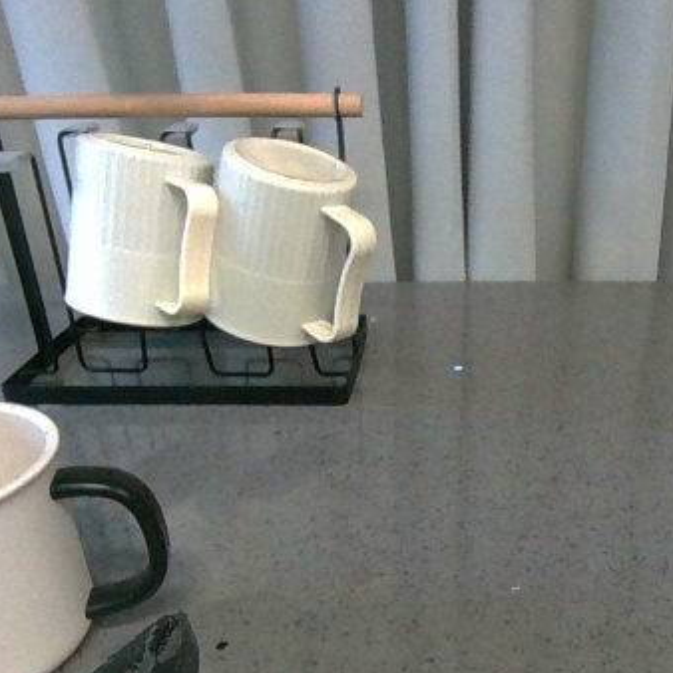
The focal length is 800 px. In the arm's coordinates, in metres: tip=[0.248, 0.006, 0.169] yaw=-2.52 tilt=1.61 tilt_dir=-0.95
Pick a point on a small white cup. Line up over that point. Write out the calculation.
Small white cup: pixel (142, 208)
Going straight down, the gripper lands: below the image
Offset right in the image: about -0.168 m
Offset up in the image: about 0.368 m
Image right, in the arm's axes = (cos(yaw), sin(yaw)) = (cos(-2.52), sin(-2.52)) = (-0.813, -0.582)
Image up, in the arm's axes = (-sin(yaw), cos(yaw)) = (0.582, -0.813)
Move = offset right * image right + offset up * image up = -0.168 * (-0.813, -0.582) + 0.368 * (0.582, -0.813) = (0.351, -0.201) m
Target = tip + move = (0.248, 0.006) + (0.351, -0.201) = (0.599, -0.195) m
Length of the move = sqrt(0.351^2 + (-0.201)^2) = 0.404 m
Already lined up (within 0.02 m)? 0.404 >= 0.02, so no
